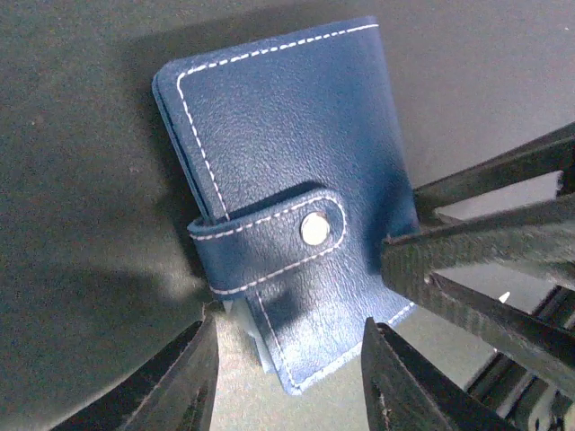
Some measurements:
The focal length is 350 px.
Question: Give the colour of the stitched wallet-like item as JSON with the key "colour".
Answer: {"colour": "blue"}

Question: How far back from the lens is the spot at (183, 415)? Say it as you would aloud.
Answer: Three inches

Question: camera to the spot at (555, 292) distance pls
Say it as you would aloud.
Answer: Ten inches

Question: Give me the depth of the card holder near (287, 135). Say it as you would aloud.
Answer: Four inches

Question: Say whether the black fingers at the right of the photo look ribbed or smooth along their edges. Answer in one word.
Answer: Ribbed

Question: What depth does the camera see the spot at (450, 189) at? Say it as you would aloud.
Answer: Five inches

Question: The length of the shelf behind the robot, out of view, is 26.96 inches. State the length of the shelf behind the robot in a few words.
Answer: 26.96 inches

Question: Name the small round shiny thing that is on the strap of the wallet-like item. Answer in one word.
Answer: Snap

